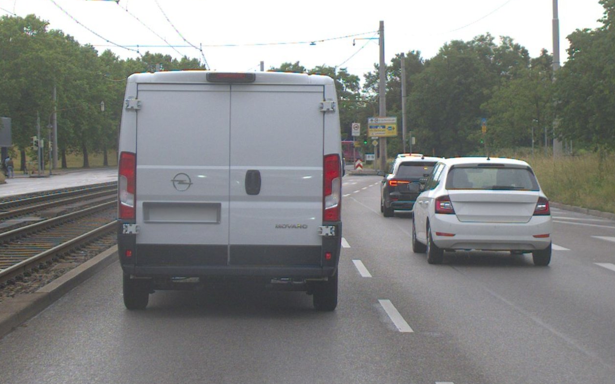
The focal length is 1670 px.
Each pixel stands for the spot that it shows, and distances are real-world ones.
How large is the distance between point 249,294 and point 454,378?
4.18 m

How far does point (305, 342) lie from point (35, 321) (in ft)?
7.99

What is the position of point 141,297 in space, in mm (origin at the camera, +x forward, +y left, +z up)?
(14761, 1463, -930)

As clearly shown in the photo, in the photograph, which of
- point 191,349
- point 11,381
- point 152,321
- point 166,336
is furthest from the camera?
point 152,321

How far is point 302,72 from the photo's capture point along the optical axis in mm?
14302

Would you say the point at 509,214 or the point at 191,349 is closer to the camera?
the point at 191,349

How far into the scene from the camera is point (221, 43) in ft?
46.5

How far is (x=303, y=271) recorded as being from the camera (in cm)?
1432

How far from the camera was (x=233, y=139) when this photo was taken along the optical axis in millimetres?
14270

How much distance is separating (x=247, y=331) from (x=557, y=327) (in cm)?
276

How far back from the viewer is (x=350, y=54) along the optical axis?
14166mm

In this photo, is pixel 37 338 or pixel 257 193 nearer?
pixel 37 338

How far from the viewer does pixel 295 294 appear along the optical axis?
15226mm

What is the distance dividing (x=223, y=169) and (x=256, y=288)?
3.43 feet

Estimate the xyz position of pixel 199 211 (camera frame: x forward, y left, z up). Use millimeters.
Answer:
(14230, 916, -162)

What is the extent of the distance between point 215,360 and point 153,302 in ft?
9.20

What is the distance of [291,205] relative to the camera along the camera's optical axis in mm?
14313

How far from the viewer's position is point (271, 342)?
13193 mm

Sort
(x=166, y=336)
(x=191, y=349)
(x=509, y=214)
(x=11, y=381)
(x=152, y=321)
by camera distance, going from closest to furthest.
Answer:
(x=11, y=381), (x=191, y=349), (x=166, y=336), (x=152, y=321), (x=509, y=214)

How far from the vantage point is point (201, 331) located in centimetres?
1390

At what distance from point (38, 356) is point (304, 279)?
2.96 metres

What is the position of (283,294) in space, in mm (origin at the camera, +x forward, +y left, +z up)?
(15155, 219, -921)
